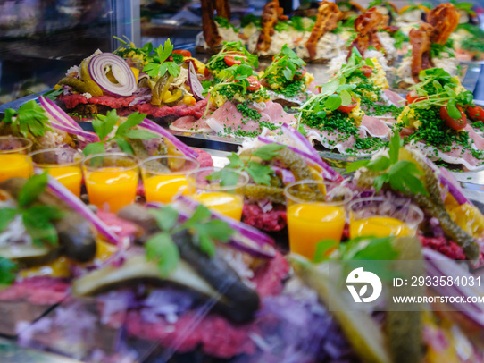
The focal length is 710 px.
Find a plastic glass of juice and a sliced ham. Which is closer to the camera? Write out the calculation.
Plastic glass of juice: pixel (314, 215), depth ~ 45.5 cm
Sliced ham: pixel (455, 156), depth ~ 68.1 cm
Depths: 45.5 < 68.1
Answer: plastic glass of juice
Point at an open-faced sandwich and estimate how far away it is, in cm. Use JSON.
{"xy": [446, 122], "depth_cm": 69.5}
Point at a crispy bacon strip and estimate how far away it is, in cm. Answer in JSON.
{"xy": [431, 36], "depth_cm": 103.4}
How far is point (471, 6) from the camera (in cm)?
134.5
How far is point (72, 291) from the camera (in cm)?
40.1
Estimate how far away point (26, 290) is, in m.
0.409
